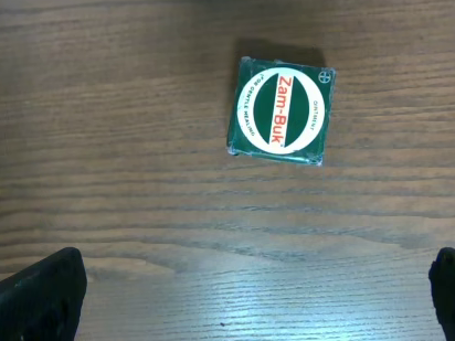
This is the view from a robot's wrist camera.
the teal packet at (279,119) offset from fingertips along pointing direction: 0.142 meters
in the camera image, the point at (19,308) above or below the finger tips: Below
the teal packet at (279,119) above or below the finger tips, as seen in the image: Above
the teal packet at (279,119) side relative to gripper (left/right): Right
